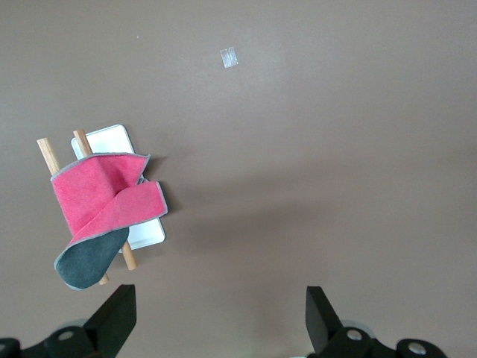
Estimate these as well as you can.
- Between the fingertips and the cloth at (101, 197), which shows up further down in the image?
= The fingertips
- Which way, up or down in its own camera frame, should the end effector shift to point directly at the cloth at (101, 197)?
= up
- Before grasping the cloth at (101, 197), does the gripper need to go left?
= Yes
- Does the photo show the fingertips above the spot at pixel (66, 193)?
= No
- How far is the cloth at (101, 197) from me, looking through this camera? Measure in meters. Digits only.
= 0.445
